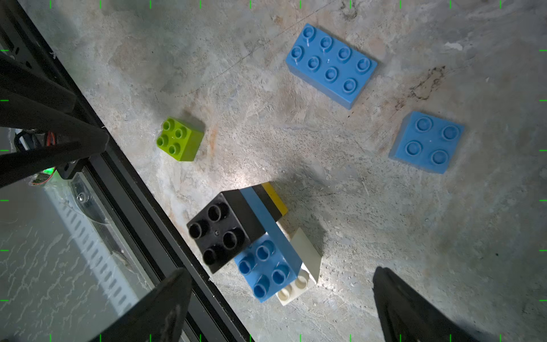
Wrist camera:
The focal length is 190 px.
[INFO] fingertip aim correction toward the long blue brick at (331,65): 38 millimetres right; 88 millimetres up
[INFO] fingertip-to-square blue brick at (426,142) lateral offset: 99 millimetres right
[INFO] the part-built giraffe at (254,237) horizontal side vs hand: left
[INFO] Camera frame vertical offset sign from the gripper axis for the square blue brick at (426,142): up
